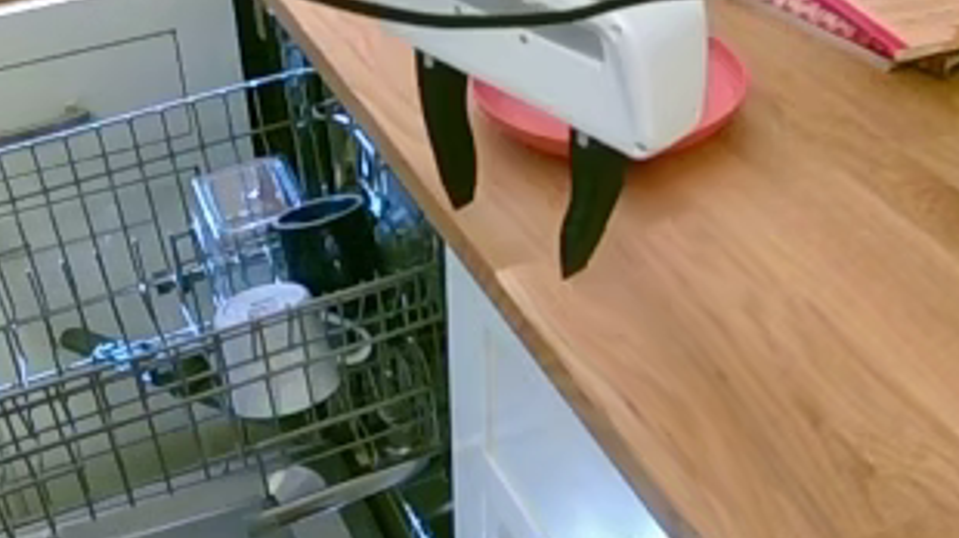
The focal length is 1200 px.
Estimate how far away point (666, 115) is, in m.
0.51
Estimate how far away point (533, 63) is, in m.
0.55
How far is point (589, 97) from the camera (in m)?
0.53
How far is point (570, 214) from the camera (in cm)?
58.9
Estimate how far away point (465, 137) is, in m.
0.65
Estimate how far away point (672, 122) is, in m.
0.52
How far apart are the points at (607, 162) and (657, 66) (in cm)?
8.1
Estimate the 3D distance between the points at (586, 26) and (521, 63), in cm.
4.9
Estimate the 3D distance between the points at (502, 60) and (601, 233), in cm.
10.5
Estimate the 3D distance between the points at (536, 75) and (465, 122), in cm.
9.4
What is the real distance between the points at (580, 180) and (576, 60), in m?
0.07
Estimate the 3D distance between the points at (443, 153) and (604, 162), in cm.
11.5
